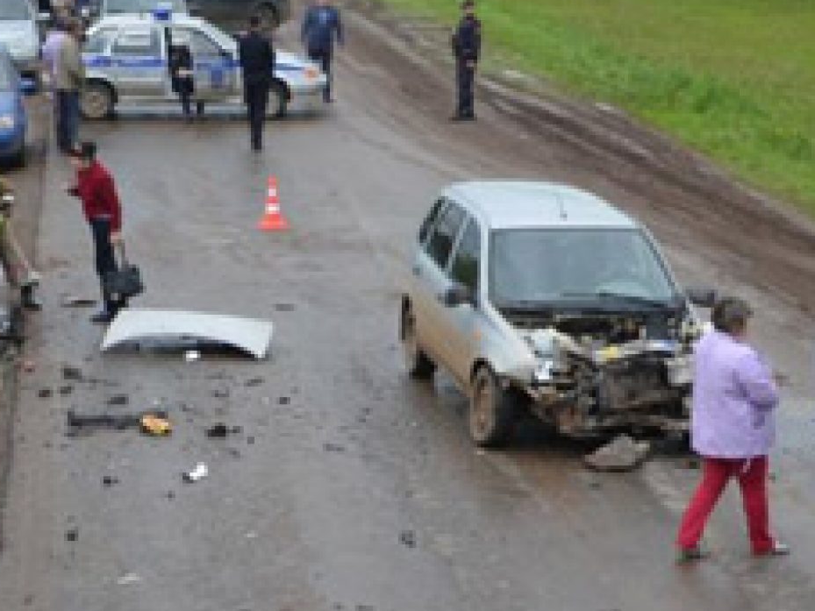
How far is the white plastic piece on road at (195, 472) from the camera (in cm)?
1314.1
